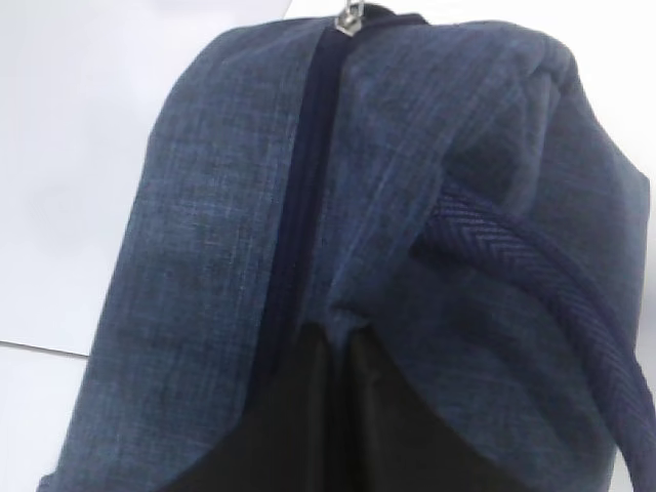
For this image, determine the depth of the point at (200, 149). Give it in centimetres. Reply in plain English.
Seen from the camera, the point at (200, 149) lies at a depth of 11.5 centimetres.
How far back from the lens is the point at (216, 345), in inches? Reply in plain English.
In camera coordinates, the point at (216, 345) has a depth of 4.3 inches.
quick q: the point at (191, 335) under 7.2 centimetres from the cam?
no
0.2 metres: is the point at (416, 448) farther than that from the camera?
no
